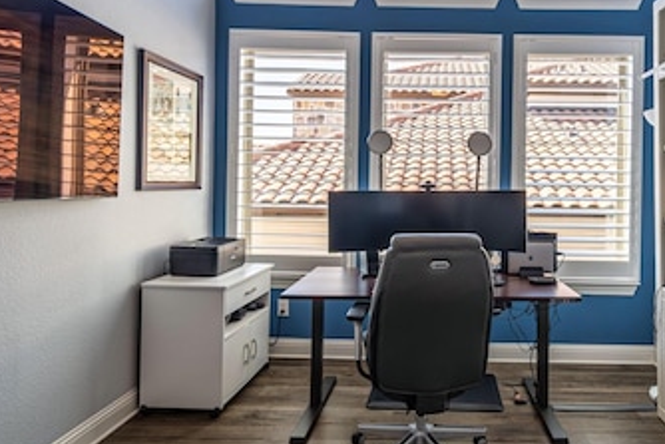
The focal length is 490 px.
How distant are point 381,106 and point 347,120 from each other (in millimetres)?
255

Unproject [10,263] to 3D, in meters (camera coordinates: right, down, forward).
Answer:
(-1.16, 0.14, 2.15)

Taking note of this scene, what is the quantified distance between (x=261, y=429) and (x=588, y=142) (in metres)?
2.63

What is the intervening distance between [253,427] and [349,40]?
95.9 inches

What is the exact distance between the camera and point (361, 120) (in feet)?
11.2

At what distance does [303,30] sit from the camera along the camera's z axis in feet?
11.3

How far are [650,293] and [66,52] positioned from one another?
3565mm

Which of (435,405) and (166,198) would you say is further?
(166,198)

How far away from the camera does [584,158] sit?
3.07 meters

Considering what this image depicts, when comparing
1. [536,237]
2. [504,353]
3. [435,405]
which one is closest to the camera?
[435,405]

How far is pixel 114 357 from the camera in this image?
9.18ft

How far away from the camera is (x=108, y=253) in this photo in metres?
2.70

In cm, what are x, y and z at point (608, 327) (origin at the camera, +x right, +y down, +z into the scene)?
(192, 74, 314)

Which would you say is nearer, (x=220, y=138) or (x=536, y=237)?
(x=536, y=237)

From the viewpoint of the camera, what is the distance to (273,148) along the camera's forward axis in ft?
11.7

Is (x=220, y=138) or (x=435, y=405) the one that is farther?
(x=220, y=138)

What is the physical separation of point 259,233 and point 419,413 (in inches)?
76.6

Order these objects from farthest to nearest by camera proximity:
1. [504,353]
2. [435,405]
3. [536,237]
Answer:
1. [504,353]
2. [536,237]
3. [435,405]

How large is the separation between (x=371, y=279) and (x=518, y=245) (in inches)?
34.1

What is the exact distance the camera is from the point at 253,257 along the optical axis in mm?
3660

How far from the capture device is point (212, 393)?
2858 mm

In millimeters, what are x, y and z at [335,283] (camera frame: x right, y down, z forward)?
(48, 321, 2724)

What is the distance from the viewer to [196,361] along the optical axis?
2.87 meters
